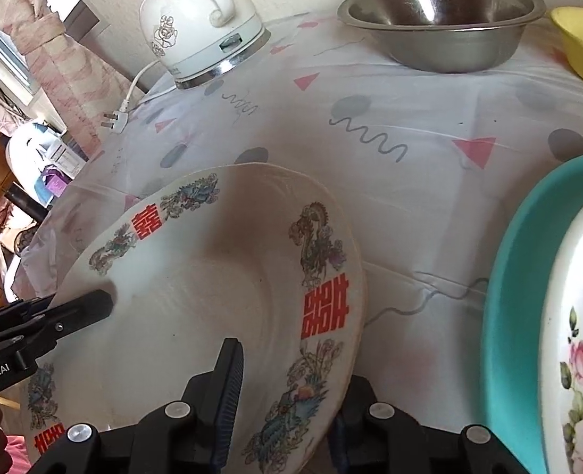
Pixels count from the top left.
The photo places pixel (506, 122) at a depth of 0.16m.
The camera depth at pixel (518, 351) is 0.09m.
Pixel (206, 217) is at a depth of 0.18m.
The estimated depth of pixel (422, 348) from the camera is 0.12m.
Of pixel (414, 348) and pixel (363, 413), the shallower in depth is pixel (363, 413).
